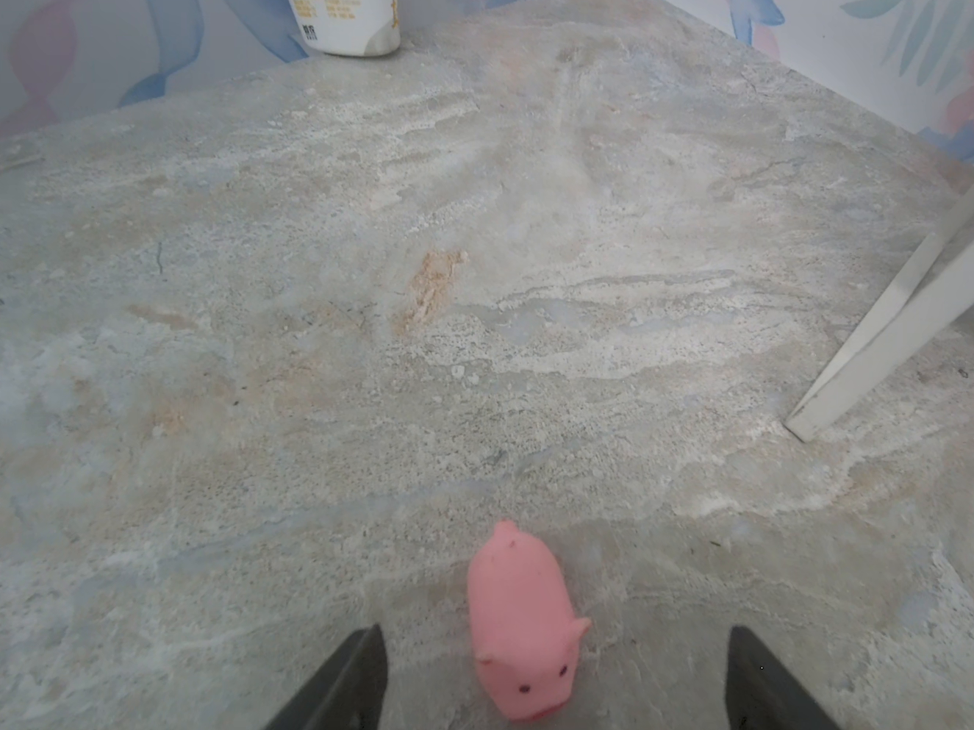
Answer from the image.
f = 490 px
Q: In the real world, how wide is the small pink pig seen at x=520, y=632?
A: about 0.029 m
Q: the depth at the small pink pig seen at x=520, y=632?
A: about 0.134 m
